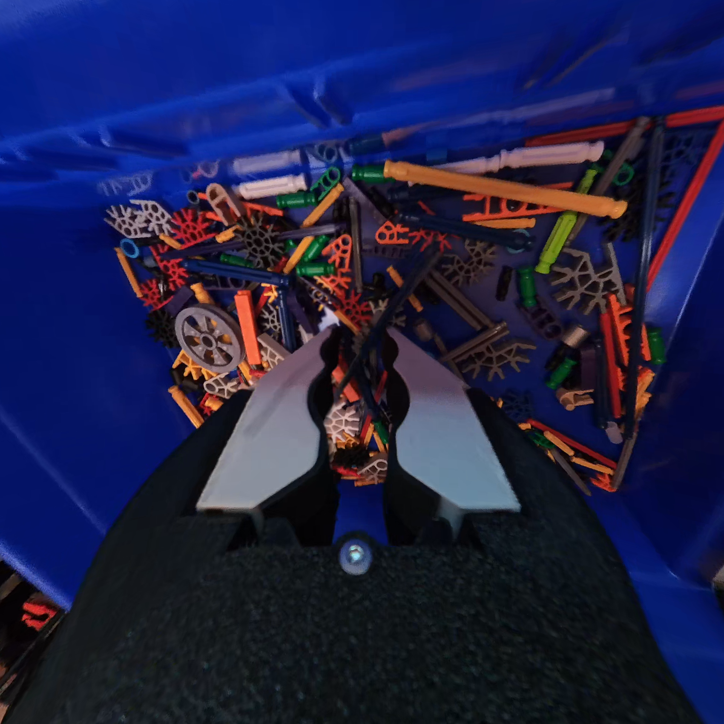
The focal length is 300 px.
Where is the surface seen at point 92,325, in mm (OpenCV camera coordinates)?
(-128, -18, 145)

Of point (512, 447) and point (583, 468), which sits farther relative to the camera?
point (583, 468)

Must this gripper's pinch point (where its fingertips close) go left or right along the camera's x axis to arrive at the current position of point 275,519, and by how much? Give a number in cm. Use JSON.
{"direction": "left", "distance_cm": 1.7}

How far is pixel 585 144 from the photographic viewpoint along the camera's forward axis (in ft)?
0.340

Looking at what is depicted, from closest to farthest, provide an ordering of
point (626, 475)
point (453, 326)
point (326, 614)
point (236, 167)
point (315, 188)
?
point (326, 614), point (236, 167), point (315, 188), point (453, 326), point (626, 475)

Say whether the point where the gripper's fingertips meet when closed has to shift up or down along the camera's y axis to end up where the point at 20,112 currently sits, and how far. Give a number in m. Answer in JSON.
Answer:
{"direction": "up", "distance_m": 0.028}

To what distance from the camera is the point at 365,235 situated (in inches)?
5.30

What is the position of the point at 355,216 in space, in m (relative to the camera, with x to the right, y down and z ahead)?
(-0.003, -0.061, 0.128)

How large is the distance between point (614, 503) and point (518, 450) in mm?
158

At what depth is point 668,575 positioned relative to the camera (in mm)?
145

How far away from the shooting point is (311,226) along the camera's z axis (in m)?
0.133

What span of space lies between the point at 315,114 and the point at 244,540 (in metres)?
0.091

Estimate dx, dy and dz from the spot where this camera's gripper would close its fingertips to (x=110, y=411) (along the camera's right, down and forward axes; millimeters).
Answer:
(-126, 41, 1)

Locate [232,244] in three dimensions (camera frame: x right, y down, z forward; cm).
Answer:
(-5.9, -5.4, 13.9)

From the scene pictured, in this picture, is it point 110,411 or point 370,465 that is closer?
point 110,411

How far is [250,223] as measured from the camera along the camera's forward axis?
5.19 inches

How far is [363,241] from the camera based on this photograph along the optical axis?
136 millimetres

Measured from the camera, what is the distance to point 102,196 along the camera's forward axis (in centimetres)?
12.6

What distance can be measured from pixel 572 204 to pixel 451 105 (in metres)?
0.064

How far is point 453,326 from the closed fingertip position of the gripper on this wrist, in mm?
45

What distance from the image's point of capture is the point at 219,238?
137 mm

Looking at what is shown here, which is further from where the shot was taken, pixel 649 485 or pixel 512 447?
pixel 649 485

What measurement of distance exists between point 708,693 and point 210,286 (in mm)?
268

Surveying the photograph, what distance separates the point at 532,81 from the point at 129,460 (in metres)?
0.219

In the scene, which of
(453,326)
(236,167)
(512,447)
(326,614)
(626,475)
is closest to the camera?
(326,614)

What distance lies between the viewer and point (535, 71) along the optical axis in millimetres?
61

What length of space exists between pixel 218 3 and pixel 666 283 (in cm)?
17.0
